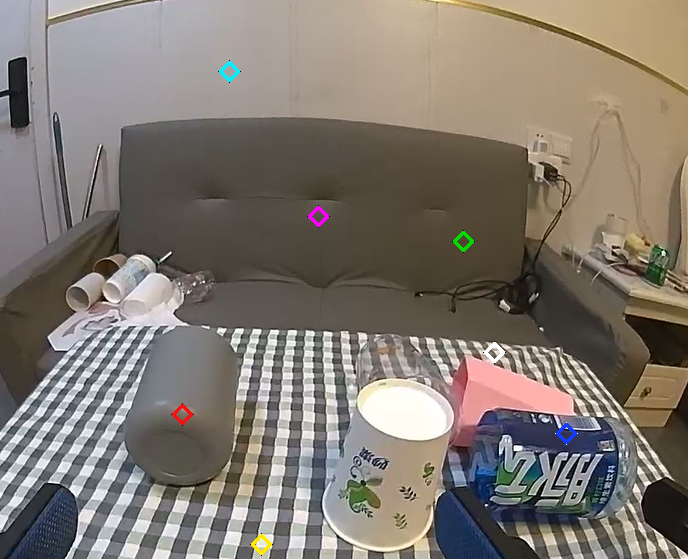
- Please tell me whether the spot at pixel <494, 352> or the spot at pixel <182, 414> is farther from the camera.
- the spot at pixel <494, 352>
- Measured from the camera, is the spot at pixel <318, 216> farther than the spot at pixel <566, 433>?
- yes
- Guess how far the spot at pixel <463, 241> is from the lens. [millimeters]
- around 1187 millimeters
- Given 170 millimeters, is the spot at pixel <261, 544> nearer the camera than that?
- no
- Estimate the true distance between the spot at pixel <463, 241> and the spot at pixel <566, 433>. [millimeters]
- around 988 millimeters
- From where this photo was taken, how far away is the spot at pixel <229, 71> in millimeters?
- around 1141 millimeters
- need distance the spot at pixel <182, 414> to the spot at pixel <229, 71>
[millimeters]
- around 1164 millimeters
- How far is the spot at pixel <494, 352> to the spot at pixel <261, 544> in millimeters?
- around 330 millimeters
